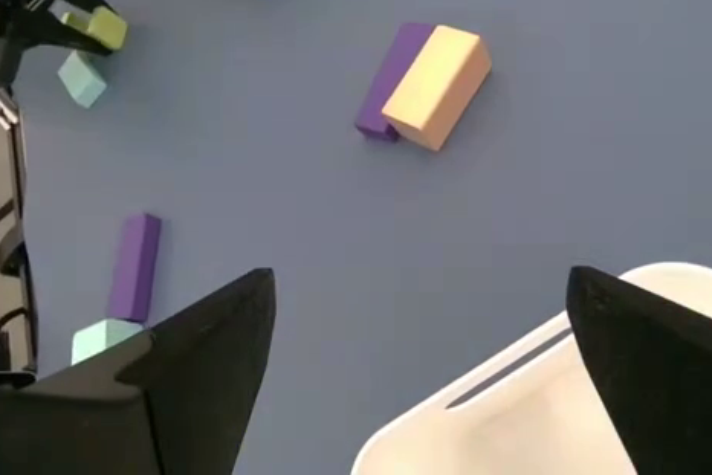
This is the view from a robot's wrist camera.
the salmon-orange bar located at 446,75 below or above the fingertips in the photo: above
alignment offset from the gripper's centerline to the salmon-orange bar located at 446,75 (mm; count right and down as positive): [30, -27]
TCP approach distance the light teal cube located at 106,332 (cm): 16.4
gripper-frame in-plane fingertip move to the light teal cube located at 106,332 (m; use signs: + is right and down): [-0.176, 0.128]
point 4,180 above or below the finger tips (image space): above
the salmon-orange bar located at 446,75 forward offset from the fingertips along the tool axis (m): 0.174
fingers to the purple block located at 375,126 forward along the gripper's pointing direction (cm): 18.8
